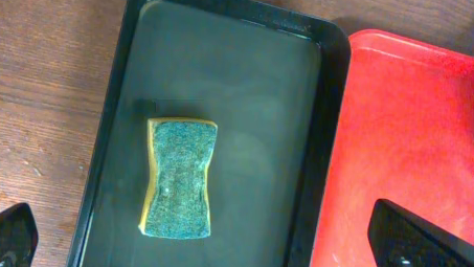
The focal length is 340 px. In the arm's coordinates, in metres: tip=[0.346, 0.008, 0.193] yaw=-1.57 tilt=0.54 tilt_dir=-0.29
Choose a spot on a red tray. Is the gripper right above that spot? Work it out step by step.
Red tray: at (405, 153)
Spot straight below the gripper: (164, 156)
Offset right in the image ≈ 0.241 m
Offset up in the image ≈ -0.001 m
Image right, in the arm's axes = (cos(yaw), sin(yaw)) = (cos(-1.57), sin(-1.57)) = (0.001, -1.000)
Image up, in the arm's axes = (-sin(yaw), cos(yaw)) = (1.000, 0.001)
Move = offset right × image right + offset up × image up = 0.241 × (0.001, -1.000) + (-0.001) × (1.000, 0.001) = (-0.001, -0.241) m
Target = tip + move = (0.346, 0.008) + (-0.001, -0.241) = (0.345, -0.233) m
Distance to move = √((-0.001)² + (-0.241)²) = 0.241 m
Lined up (within 0.02 m)? 0.241 ≥ 0.02, so no
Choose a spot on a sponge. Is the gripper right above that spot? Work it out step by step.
Sponge: at (181, 136)
Spot straight below the gripper: (164, 156)
Offset right in the image ≈ 0.013 m
Offset up in the image ≈ 0.015 m
Image right, in the arm's axes = (cos(yaw), sin(yaw)) = (cos(-1.57), sin(-1.57)) = (0.001, -1.000)
Image up, in the arm's axes = (-sin(yaw), cos(yaw)) = (1.000, 0.001)
Move = offset right × image right + offset up × image up = 0.013 × (0.001, -1.000) + 0.015 × (1.000, 0.001) = (0.015, -0.013) m
Target = tip + move = (0.346, 0.008) + (0.015, -0.013) = (0.361, -0.005) m
Distance to move = √(0.015² + (-0.013)²) = 0.01985 m
Lined up (within 0.02 m)? 0.01985 < 0.02, so yes
